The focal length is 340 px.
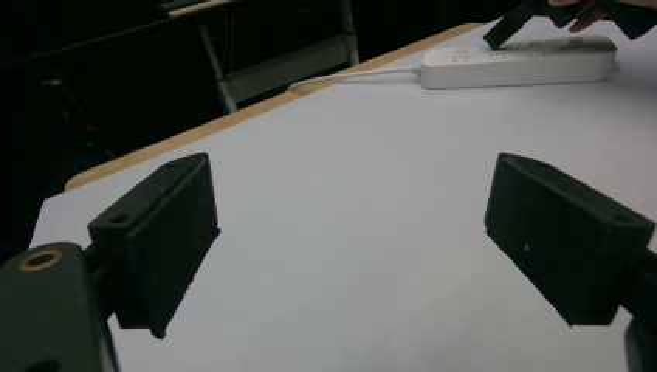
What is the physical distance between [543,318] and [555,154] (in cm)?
16.8

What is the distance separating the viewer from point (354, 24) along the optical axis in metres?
1.71

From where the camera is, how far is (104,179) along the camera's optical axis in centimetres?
42.2

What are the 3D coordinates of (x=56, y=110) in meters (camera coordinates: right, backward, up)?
(-1.214, -1.488, 0.337)

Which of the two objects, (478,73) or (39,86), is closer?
(478,73)

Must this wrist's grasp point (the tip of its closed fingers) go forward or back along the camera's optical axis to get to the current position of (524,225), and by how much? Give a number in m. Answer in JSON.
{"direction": "back", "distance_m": 0.023}

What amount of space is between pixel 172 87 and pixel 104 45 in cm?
55.8

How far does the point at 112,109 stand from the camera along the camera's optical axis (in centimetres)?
168.7

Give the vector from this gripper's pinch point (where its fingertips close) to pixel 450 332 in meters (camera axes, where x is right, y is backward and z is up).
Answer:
(0.057, -0.073, -0.079)

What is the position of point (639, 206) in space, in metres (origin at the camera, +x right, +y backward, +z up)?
(0.210, -0.226, -0.014)

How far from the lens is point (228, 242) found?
280mm

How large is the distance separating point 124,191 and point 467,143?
1.235 ft

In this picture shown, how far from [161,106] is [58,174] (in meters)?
0.55

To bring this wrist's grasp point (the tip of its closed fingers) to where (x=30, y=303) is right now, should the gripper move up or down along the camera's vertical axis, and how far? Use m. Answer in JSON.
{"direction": "down", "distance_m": 0.016}

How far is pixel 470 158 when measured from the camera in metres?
0.31

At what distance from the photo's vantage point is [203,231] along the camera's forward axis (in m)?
0.10

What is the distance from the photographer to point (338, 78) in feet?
1.74

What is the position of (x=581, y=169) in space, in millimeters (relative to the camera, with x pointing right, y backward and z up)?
(203, -267, 13)

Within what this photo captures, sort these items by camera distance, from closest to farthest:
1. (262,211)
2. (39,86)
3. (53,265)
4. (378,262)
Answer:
(53,265) < (378,262) < (262,211) < (39,86)

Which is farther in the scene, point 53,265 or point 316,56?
point 316,56

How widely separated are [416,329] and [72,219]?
36.8 centimetres

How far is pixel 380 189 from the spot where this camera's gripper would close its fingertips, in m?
0.19

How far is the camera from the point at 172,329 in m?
0.22

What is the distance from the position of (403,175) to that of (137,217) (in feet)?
0.86

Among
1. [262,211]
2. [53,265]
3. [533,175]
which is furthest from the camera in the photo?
[262,211]

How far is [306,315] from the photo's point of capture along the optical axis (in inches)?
8.30

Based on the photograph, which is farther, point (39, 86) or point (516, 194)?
point (39, 86)
